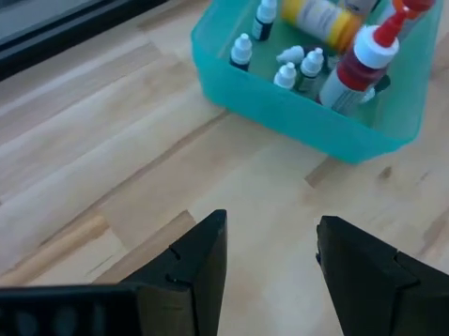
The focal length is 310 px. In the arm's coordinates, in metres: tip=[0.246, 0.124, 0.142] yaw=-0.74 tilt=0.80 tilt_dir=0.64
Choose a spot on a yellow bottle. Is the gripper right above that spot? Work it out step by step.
Yellow bottle: at (316, 15)
Where the gripper would land: (227, 271)
Gap right in the picture: about 0.073 m
Gap up in the picture: about 0.237 m
Picture right, in the arm's axes = (cos(yaw), sin(yaw)) = (cos(-0.74), sin(-0.74)) = (0.738, -0.674)
Picture up, in the arm's axes = (-sin(yaw), cos(yaw)) = (0.674, 0.738)
Move = gap right * picture right + gap up * picture up = 0.073 * (0.738, -0.674) + 0.237 * (0.674, 0.738) = (0.214, 0.126) m
New position = tip + move = (0.246, 0.124) + (0.214, 0.126) = (0.460, 0.250) m
Length of the move = sqrt(0.214^2 + 0.126^2) = 0.248 m
Lined up (within 0.02 m)? 0.248 >= 0.02, so no
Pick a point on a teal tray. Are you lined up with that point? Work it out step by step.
Teal tray: at (363, 135)
Where the gripper would land: (227, 271)
Gap right in the picture: about 0.091 m
Gap up in the picture: about 0.091 m
Picture right, in the arm's axes = (cos(yaw), sin(yaw)) = (cos(-0.74), sin(-0.74)) = (0.738, -0.674)
Picture up, in the arm's axes = (-sin(yaw), cos(yaw)) = (0.674, 0.738)
Move = gap right * picture right + gap up * picture up = 0.091 * (0.738, -0.674) + 0.091 * (0.674, 0.738) = (0.128, 0.006) m
New position = tip + move = (0.246, 0.124) + (0.128, 0.006) = (0.374, 0.130) m
Length of the move = sqrt(0.128^2 + 0.006^2) = 0.128 m
Lined up (within 0.02 m)? 0.128 >= 0.02, so no
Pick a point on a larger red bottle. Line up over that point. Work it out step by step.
Larger red bottle: at (360, 70)
Where the gripper would land: (227, 271)
Gap right in the picture: about 0.083 m
Gap up in the picture: about 0.134 m
Picture right, in the arm's axes = (cos(yaw), sin(yaw)) = (cos(-0.74), sin(-0.74)) = (0.738, -0.674)
Picture up, in the arm's axes = (-sin(yaw), cos(yaw)) = (0.674, 0.738)
Move = gap right * picture right + gap up * picture up = 0.083 * (0.738, -0.674) + 0.134 * (0.674, 0.738) = (0.152, 0.043) m
New position = tip + move = (0.246, 0.124) + (0.152, 0.043) = (0.398, 0.167) m
Length of the move = sqrt(0.152^2 + 0.043^2) = 0.158 m
Lined up before moving (within 0.02 m)? 0.158 >= 0.02, so no
